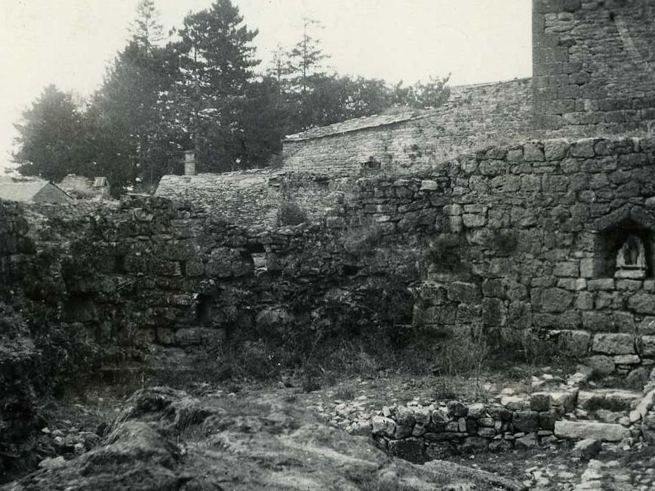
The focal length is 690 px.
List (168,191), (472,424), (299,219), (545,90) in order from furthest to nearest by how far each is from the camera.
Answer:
(168,191), (299,219), (545,90), (472,424)

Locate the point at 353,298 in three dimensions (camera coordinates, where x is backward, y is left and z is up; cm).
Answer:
(-851, -32, -65)

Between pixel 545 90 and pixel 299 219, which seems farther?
pixel 299 219

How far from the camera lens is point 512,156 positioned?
8.04 m

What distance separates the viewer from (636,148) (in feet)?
24.6

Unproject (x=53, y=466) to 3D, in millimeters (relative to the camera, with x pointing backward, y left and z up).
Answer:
(-3321, 1318, -1060)

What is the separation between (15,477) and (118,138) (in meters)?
26.7

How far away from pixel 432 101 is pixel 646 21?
26.8 m

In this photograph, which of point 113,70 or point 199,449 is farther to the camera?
point 113,70

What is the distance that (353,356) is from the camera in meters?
7.99

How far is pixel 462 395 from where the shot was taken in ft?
22.0

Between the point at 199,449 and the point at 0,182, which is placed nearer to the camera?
the point at 199,449

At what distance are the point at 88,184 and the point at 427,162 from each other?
1419 cm

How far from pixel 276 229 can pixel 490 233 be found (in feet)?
8.55

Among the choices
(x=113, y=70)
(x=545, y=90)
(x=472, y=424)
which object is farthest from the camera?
(x=113, y=70)

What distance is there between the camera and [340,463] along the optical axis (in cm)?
365

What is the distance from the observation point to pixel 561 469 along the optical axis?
18.7ft

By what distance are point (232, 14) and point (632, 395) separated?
2772 cm

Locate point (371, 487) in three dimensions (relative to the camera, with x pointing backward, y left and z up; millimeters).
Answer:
(-3439, -216, -1202)

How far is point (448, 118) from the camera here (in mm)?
21797

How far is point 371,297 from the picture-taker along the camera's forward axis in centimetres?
852

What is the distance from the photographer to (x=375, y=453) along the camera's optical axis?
12.6 ft

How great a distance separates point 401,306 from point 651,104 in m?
5.67
